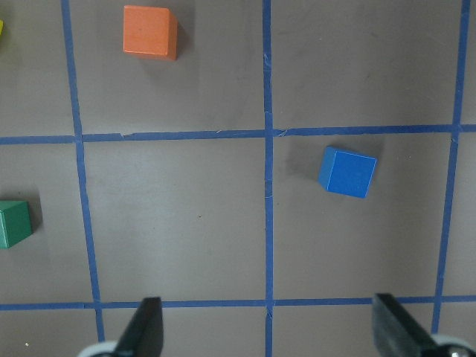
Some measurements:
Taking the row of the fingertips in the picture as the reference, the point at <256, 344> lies below it.
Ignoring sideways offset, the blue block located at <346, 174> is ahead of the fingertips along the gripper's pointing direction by 24.5 centimeters.
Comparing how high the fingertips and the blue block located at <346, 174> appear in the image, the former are lower.
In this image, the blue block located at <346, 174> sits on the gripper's right.
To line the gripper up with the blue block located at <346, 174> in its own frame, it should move 11.0 centimeters to the right and 3.6 centimeters up.
